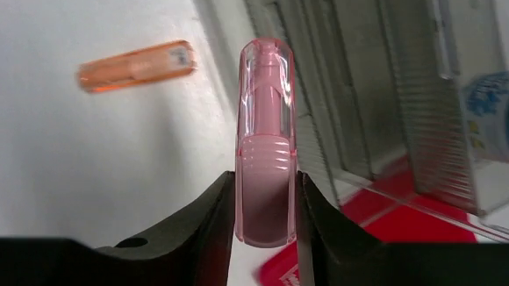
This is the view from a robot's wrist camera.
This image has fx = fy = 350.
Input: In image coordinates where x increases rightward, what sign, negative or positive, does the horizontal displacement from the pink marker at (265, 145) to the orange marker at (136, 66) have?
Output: negative
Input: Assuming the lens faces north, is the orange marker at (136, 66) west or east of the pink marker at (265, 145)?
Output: west
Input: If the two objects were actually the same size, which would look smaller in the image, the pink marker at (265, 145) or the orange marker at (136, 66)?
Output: the orange marker
